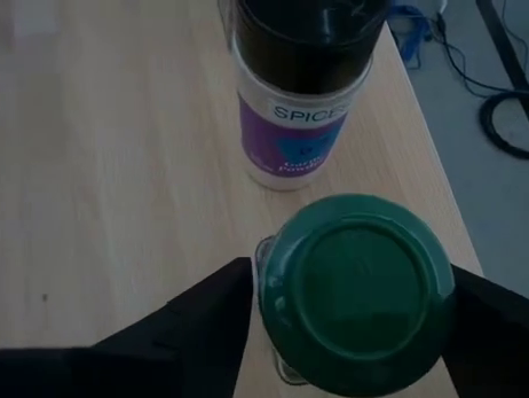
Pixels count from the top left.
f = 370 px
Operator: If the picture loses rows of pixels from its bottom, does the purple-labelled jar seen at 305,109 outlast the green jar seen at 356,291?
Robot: yes
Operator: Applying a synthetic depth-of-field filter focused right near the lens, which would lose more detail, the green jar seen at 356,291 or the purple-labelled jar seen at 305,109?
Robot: the purple-labelled jar
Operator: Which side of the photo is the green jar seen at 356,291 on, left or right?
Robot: right
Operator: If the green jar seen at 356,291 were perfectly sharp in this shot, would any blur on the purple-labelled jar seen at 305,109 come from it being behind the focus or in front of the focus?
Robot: behind the focus
